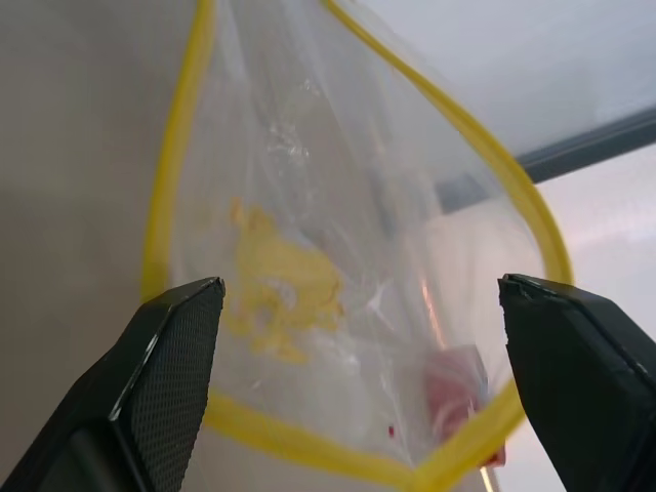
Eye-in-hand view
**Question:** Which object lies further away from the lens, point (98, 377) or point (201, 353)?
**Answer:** Point (201, 353).

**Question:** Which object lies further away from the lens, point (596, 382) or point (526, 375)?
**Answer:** Point (526, 375).

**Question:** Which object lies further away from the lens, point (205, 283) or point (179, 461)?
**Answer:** Point (205, 283).

